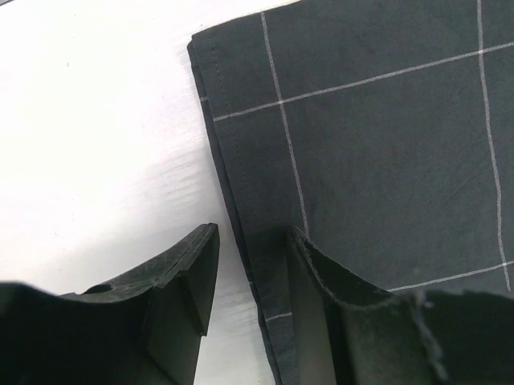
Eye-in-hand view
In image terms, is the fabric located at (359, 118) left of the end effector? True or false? False.
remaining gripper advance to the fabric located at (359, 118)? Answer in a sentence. Looking down the gripper's axis, the fingertips are behind the fabric located at (359, 118) by 3.3 centimeters.
